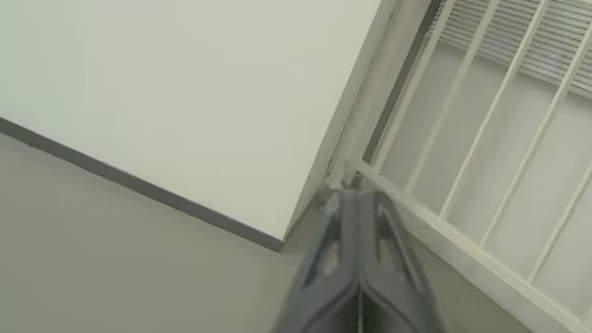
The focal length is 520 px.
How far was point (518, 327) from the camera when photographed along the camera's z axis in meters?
1.263

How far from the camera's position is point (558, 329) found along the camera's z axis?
1.192 metres

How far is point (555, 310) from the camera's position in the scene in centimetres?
115.2

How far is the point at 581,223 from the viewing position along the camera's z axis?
1.201 m

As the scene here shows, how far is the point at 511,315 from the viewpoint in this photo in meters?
1.311
